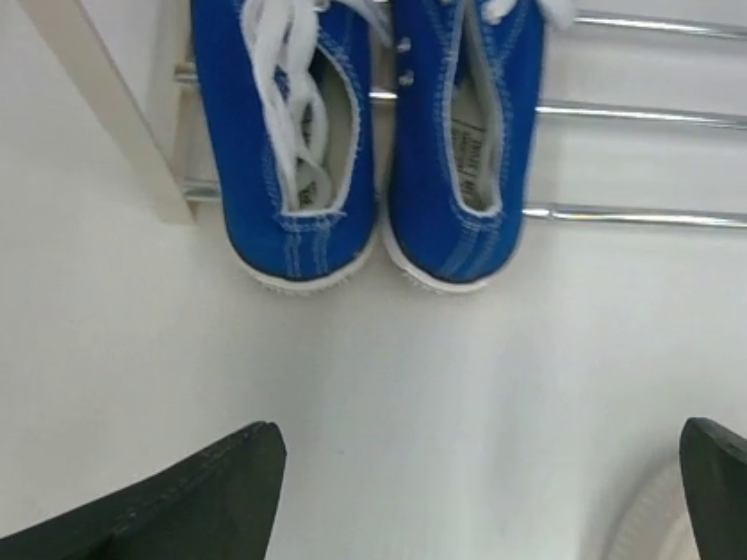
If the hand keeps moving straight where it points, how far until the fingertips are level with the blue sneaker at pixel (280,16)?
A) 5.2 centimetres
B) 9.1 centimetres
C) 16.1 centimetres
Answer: C) 16.1 centimetres
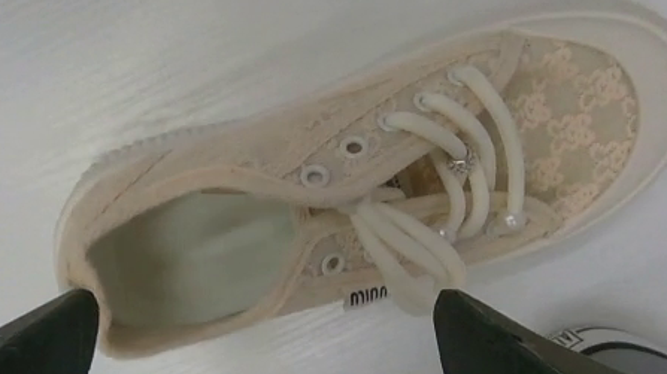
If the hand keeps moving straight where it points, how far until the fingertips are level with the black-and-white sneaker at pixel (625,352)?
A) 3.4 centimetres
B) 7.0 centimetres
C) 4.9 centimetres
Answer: A) 3.4 centimetres
